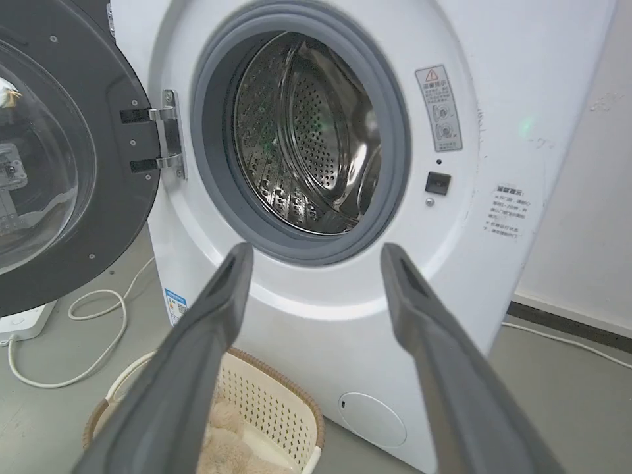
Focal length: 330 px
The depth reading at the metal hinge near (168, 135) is 49.6cm.
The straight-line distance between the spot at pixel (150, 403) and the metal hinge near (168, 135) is 51.7cm.
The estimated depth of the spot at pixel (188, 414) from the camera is 6.1cm.
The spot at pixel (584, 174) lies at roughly 67.3cm from the camera.
